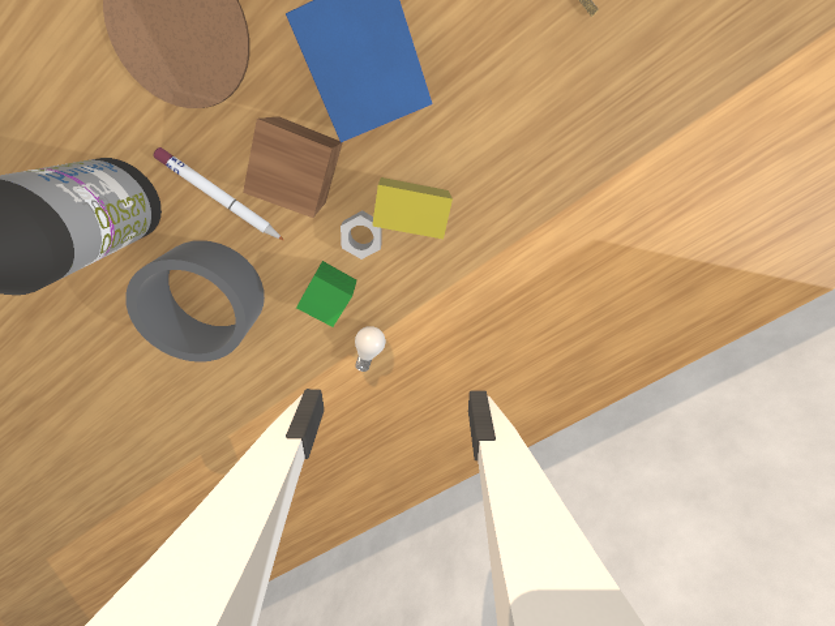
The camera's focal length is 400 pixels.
[request] Determine the lateral and vertical displacement of the end effector required to align it with the bottle in the tool frame. Roughly is fine. Answer in a sentence.
[reply] Relative to where the gripper currently aims, the bottle lies 8 inches left and 1 inch up.
[request] Determine the lateral and vertical displacement of the end effector required to align it with the block seen at (360, 61) in the tool frame. Roughly is fine. Answer in a sentence.
[reply] Relative to where the gripper currently aims, the block seen at (360, 61) lies 1 inch left and 4 inches up.
[request] Determine the lateral and vertical displacement of the end effector required to align it with the pen in the tool frame. Roughly is fine. Answer in a sentence.
[reply] Relative to where the gripper currently aims, the pen lies 6 inches left and 1 inch up.
[request] Determine the lateral and vertical displacement of the end effector required to align it with the cube seen at (291, 166) in the tool frame. Roughly is fine. Answer in a sentence.
[reply] Relative to where the gripper currently aims, the cube seen at (291, 166) lies 3 inches left and 2 inches up.
[request] Side offset from my fingertips to the cube seen at (328, 294)? Roughly is fine. Answer in a sentence.
[reply] The sideways correction needed to align the end effector with the cube seen at (328, 294) is 3 inches left.
[request] you're the gripper. is the point at (629, 29) less than 20 inches from your fingertips? Write 1 for yes and 0 for no.
[reply] 1
[request] Sideways adjustment for the nut? Roughly is fine. Answer in a sentence.
[reply] Taken left-right from the claw, the nut is located 2 inches left.
